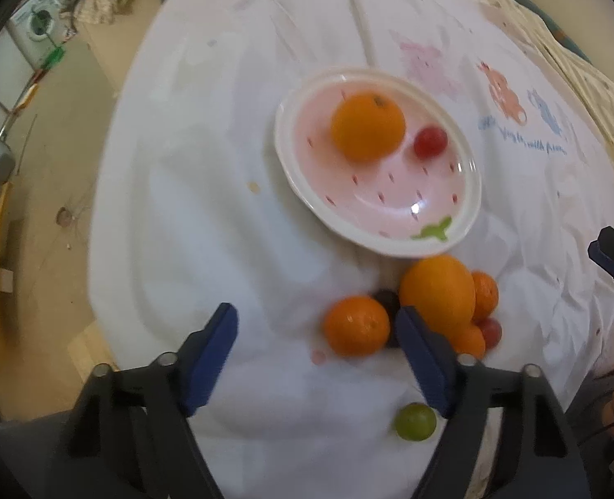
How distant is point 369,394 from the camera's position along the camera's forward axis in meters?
0.158

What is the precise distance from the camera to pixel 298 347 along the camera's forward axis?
0.161 m

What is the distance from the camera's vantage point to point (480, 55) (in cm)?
29.0

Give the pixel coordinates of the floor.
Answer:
(47,162)

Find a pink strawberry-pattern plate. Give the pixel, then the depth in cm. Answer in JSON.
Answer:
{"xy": [459, 224], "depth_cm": 19.0}

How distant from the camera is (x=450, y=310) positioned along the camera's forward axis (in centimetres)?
14.5

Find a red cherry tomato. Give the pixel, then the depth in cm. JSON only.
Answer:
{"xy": [430, 141], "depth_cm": 20.6}

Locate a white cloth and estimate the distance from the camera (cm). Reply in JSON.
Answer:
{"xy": [233, 183], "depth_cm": 16.3}

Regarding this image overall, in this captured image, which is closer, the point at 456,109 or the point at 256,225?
the point at 256,225

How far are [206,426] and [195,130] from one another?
208 mm

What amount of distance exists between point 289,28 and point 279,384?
14.57 inches

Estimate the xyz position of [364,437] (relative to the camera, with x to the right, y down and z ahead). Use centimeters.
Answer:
(4.0, 13.9, 14.6)

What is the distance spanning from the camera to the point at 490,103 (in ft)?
0.825

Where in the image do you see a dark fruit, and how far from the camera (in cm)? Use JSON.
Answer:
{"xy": [387, 298], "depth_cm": 17.7}

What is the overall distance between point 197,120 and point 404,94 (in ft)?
0.682

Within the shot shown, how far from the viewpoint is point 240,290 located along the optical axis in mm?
158

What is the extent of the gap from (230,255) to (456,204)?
0.653 feet

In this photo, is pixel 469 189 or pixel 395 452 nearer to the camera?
pixel 395 452

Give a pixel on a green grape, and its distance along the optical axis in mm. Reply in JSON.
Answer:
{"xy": [415, 423], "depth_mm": 140}

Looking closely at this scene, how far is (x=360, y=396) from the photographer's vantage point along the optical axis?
0.512ft

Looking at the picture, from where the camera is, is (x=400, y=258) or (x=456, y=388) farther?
(x=400, y=258)

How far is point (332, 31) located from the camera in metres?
0.239

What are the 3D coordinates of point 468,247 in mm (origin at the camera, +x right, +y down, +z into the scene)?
(152, -1, 206)
